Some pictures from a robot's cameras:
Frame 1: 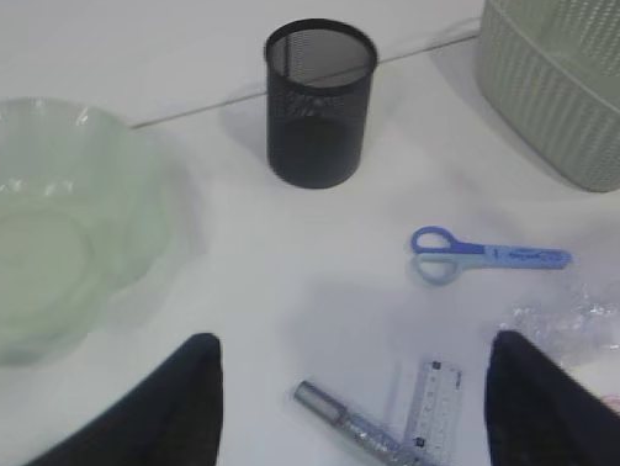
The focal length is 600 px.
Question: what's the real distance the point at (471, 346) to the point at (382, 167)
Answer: About 6.8 inches apart.

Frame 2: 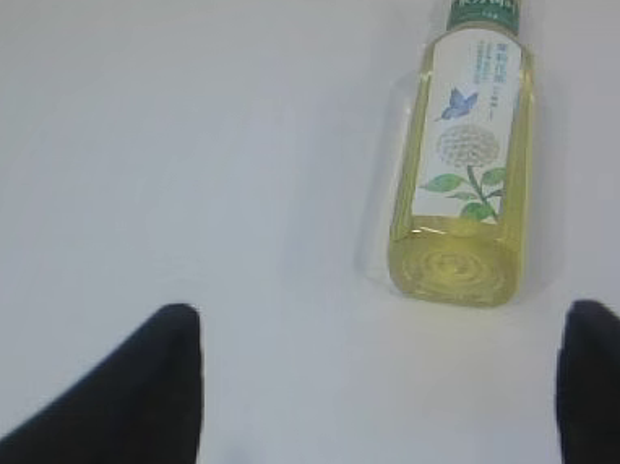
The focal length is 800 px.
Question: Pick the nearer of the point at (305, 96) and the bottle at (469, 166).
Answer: The bottle at (469, 166) is nearer.

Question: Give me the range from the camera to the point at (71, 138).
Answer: Maybe 18.3 inches.

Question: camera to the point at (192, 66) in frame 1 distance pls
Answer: That's 22.7 inches.

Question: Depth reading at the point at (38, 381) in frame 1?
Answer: Its depth is about 15.3 inches.

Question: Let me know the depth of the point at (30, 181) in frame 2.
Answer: It's roughly 17.8 inches from the lens.

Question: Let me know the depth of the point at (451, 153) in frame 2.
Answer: It's about 14.1 inches away.

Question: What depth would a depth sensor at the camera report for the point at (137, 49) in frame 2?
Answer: It's about 19.7 inches away.

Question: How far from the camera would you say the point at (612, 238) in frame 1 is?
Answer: Estimated at 18.7 inches.

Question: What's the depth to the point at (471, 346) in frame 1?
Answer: Maybe 16.3 inches.

